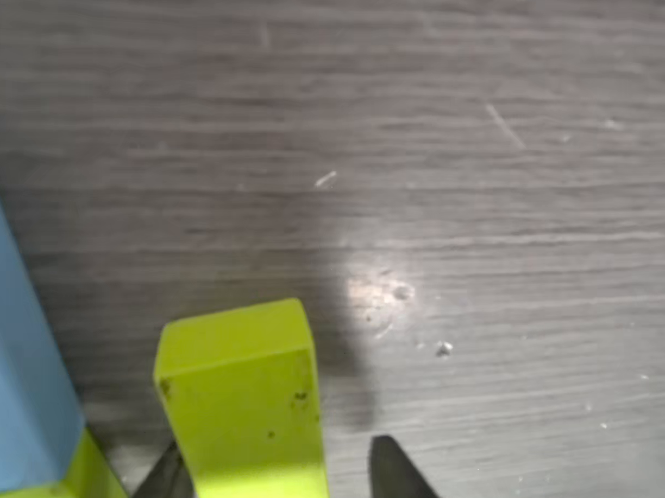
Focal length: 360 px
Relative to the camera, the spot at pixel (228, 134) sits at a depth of 60 mm.
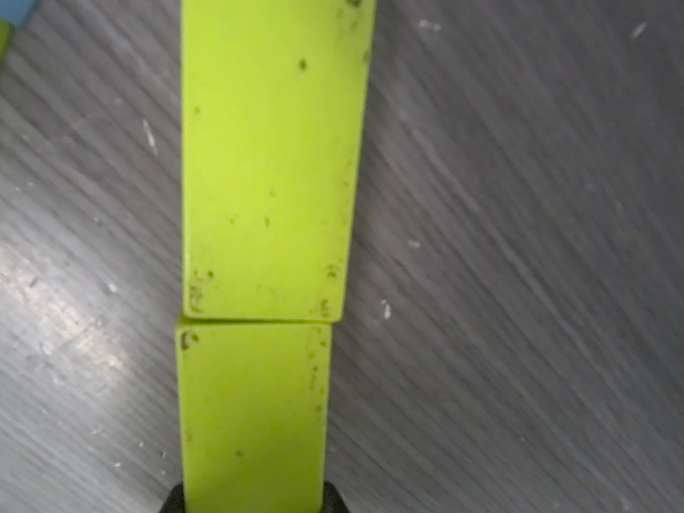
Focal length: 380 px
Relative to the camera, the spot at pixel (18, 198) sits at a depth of 65 mm.
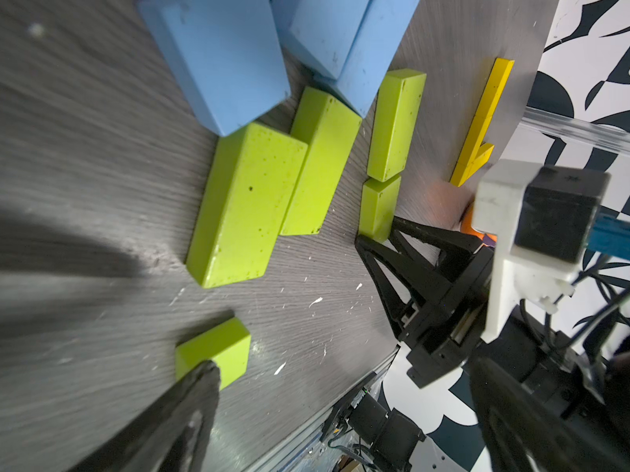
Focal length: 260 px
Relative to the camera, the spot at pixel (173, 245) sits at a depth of 104 mm.
